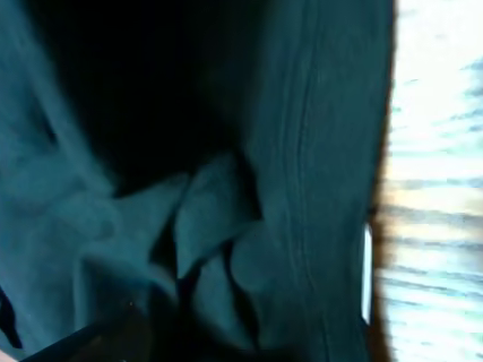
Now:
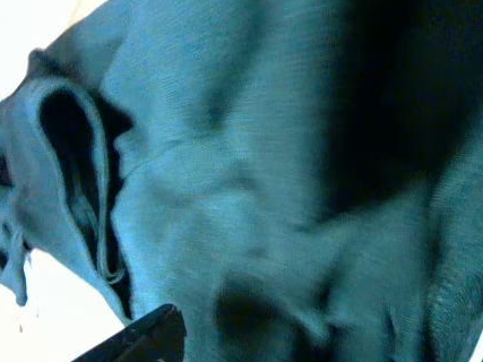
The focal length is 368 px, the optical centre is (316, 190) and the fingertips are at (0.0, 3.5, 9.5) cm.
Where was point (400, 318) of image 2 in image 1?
[242, 255]
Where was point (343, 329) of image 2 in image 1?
[190, 279]
